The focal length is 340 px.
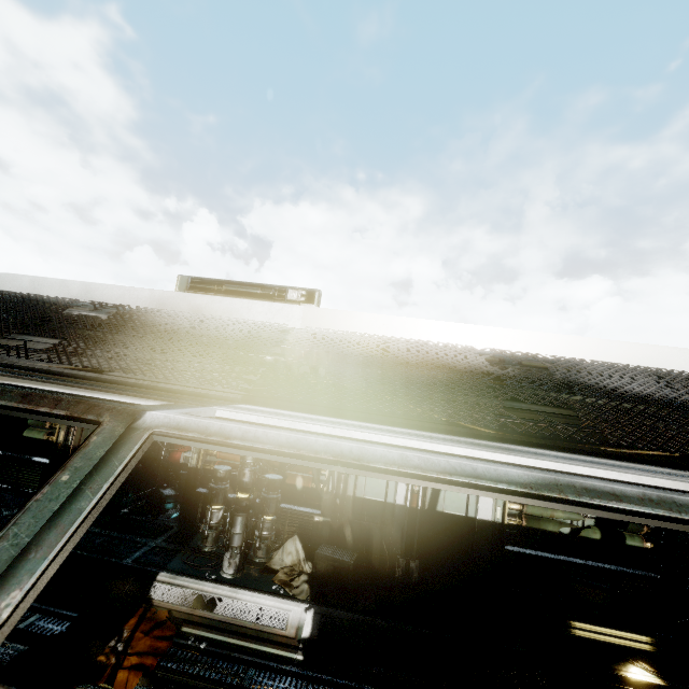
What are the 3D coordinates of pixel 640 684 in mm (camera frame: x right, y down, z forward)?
(4584, 5269, 5344)

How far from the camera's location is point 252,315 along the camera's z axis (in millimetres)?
3285

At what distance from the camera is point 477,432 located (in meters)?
1.90

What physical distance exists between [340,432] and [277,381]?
2.90 feet

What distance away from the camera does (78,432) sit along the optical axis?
353 inches

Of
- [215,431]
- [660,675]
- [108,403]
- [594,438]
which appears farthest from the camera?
[660,675]

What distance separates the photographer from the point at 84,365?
2.32 metres

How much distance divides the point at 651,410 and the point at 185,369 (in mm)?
3122

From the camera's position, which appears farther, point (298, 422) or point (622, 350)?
point (622, 350)

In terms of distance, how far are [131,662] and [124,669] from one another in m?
0.13

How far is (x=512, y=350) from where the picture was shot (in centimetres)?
298

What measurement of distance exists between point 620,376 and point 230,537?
685 centimetres

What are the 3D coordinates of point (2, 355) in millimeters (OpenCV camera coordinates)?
(-2403, 79, 2422)

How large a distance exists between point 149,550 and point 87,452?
309 inches

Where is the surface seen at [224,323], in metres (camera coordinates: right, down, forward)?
(-1.03, -0.18, 2.97)

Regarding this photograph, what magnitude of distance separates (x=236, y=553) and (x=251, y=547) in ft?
4.30

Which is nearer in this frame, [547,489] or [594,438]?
[547,489]

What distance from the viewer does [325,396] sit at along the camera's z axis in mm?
2143

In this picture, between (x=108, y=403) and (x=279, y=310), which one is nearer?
(x=108, y=403)

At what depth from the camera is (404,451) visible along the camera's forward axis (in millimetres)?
1128

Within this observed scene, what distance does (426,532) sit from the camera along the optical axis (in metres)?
7.70

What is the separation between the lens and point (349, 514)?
25.9ft

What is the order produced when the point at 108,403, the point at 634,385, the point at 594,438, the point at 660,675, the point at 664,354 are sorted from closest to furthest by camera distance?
the point at 108,403, the point at 594,438, the point at 634,385, the point at 664,354, the point at 660,675
